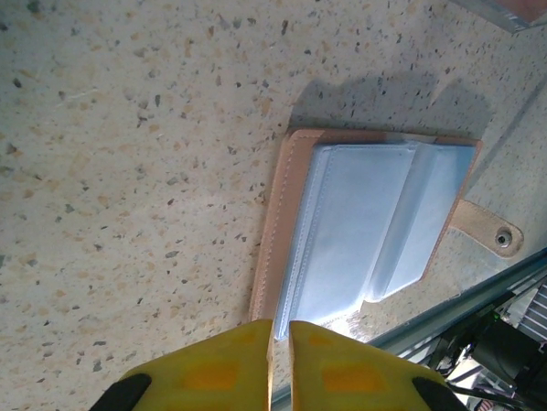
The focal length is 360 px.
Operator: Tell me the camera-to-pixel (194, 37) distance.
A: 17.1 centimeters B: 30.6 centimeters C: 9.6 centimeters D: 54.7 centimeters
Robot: C
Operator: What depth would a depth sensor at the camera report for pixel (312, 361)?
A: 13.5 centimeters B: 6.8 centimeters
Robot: B
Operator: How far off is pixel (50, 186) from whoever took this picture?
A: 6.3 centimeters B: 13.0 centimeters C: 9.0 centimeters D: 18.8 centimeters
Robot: C
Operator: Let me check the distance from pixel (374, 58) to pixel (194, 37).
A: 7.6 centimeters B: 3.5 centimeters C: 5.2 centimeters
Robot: A
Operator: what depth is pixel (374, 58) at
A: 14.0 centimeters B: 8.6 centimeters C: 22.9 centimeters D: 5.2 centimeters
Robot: A
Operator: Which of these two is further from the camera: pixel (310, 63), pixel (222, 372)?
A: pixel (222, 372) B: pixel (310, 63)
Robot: B
